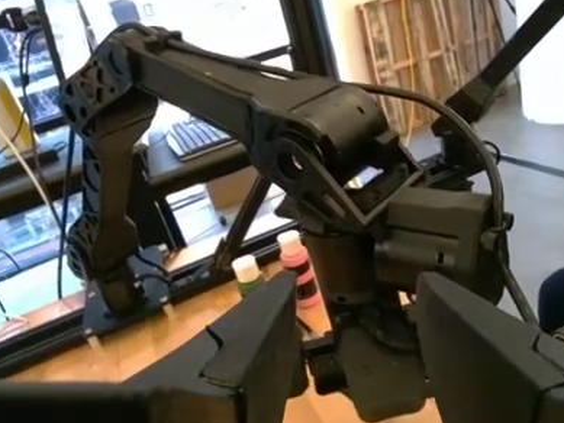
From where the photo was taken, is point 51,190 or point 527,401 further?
point 51,190

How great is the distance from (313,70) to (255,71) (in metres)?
0.335

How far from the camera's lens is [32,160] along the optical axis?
1.103m

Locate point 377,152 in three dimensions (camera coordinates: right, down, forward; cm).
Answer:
(6.3, -3.8, 30.4)

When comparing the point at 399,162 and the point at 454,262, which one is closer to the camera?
the point at 454,262

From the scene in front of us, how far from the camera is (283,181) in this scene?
29.4 cm

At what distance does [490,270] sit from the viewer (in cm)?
26.1

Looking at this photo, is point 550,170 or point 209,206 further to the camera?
point 209,206

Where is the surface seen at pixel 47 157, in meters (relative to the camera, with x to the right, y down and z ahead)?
(-0.553, -0.129, 1.140)

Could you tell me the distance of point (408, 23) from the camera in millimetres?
3537

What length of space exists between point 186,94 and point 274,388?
29.8cm

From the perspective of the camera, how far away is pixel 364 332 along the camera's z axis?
320mm

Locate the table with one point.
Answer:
(166, 355)

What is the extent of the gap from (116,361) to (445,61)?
3697 millimetres

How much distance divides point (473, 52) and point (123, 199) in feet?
12.392

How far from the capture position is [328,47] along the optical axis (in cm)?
65.6

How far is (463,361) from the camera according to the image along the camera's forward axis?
0.078 metres

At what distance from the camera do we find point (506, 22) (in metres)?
3.627
